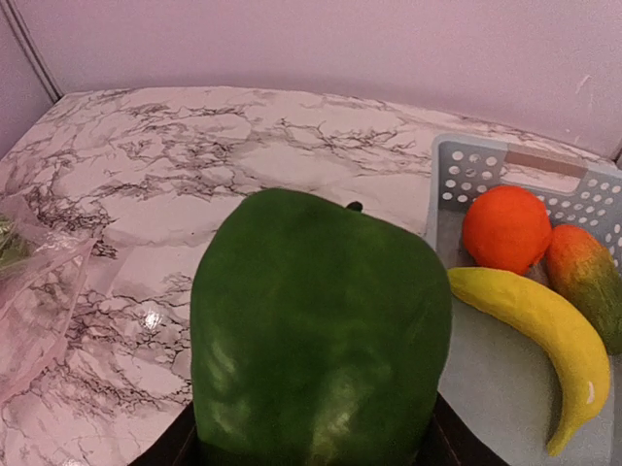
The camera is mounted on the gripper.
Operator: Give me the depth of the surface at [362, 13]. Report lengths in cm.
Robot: 34.9 cm from the camera.
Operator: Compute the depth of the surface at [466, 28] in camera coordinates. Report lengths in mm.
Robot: 312 mm or so.
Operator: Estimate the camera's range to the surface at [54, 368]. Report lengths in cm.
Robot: Maybe 25.0 cm.
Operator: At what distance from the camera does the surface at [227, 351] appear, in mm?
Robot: Looks like 61 mm.
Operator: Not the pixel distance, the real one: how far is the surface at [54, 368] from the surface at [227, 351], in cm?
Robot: Close to 31.9 cm.
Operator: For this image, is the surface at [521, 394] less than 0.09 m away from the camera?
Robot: no
